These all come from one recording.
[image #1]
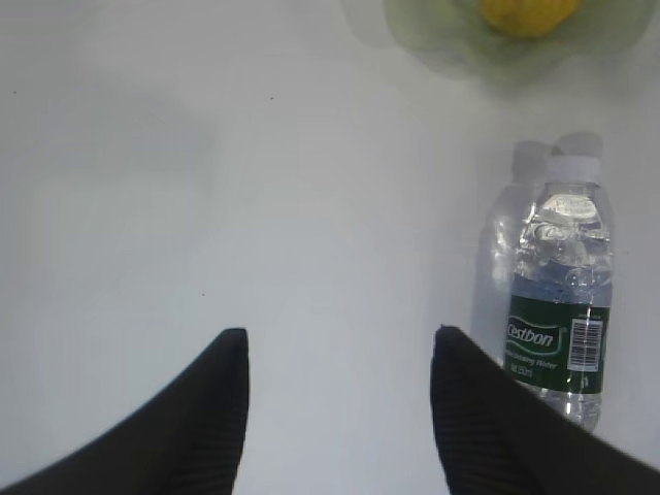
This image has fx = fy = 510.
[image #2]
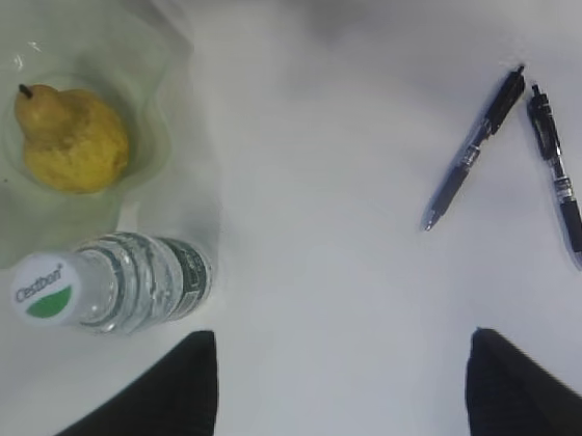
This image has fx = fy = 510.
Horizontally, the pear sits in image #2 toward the left.
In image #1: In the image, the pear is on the right.
